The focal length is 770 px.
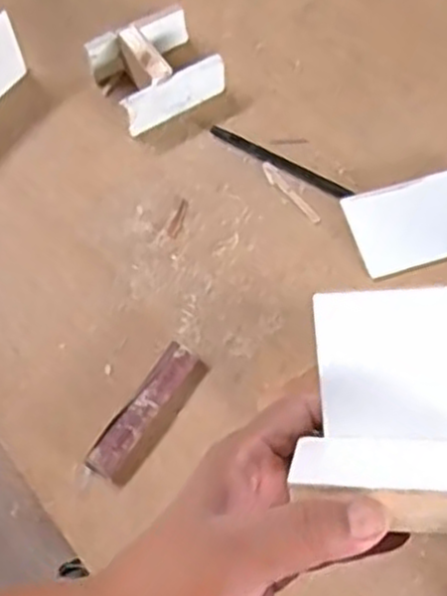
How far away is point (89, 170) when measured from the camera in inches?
23.47

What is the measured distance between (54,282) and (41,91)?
18.4 cm

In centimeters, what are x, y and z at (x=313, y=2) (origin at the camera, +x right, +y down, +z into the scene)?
(7.8, -25.6, 66.2)

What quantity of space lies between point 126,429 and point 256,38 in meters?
0.352

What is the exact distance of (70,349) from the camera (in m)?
0.527

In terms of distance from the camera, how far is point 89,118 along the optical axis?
61.8 cm

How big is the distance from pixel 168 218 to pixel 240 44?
176 millimetres

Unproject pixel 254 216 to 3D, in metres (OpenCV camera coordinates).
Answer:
(0.023, -0.061, 0.569)

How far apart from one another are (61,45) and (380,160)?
0.945ft

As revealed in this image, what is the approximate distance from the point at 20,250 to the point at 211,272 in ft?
0.474

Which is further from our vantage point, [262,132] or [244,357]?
[262,132]

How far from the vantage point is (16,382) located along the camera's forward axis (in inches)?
20.31

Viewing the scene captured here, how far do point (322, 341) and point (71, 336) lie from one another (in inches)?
10.30

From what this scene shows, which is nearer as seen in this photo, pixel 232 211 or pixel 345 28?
pixel 232 211

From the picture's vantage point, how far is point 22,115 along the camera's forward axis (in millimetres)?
624

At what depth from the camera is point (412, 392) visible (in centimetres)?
31.2

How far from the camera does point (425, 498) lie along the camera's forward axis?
0.276 m

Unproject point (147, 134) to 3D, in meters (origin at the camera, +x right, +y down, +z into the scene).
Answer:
(-0.060, -0.128, 0.601)

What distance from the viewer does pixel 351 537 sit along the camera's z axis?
0.272 meters

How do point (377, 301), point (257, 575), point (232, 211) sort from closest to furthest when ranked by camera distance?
point (257, 575)
point (377, 301)
point (232, 211)

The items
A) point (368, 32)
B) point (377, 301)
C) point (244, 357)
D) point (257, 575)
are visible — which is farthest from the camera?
point (368, 32)

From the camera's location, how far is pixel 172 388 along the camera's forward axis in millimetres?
502

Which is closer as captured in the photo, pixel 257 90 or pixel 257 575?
pixel 257 575
